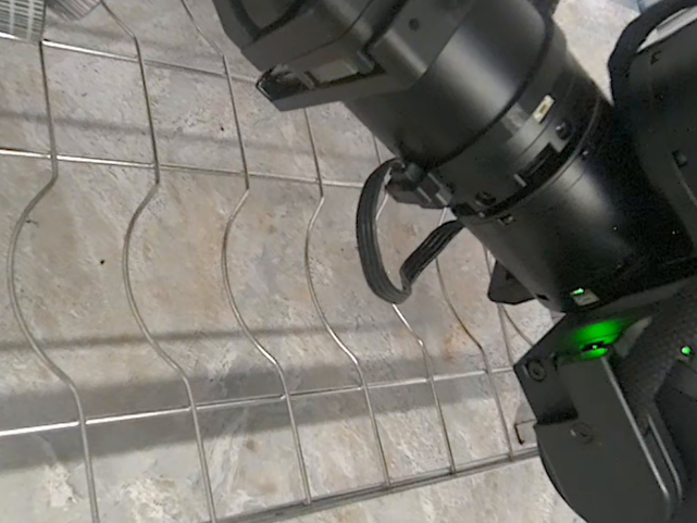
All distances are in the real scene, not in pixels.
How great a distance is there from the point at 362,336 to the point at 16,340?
0.162 m

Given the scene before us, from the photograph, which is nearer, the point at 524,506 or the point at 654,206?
the point at 654,206

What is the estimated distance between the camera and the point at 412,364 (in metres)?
0.370

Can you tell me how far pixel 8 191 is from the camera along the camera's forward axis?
0.262 m

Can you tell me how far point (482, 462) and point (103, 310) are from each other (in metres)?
0.205

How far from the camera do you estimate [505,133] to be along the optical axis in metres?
0.207

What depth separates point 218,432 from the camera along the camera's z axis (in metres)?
0.288

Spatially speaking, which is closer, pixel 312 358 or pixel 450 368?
pixel 312 358

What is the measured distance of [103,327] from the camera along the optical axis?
0.886 ft

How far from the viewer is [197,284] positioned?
0.995ft

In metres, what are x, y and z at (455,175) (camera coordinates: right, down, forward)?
(0.030, -0.023, 0.218)

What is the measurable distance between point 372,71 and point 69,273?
0.150 metres

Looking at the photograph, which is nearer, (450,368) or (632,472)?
(632,472)

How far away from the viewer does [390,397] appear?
0.354 m

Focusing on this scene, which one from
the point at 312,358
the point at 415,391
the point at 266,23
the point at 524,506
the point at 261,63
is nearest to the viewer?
the point at 266,23

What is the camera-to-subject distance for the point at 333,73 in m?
0.195

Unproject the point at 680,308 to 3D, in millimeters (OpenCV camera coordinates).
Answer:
(88, 12, 206)

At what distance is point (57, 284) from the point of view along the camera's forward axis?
0.263 meters

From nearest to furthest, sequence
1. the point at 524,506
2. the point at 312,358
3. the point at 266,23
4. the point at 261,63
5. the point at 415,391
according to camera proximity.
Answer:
the point at 266,23, the point at 261,63, the point at 312,358, the point at 415,391, the point at 524,506

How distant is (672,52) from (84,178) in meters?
0.209

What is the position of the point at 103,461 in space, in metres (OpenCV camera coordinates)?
(-0.089, 0.067, 0.256)

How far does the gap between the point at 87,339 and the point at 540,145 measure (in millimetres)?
170
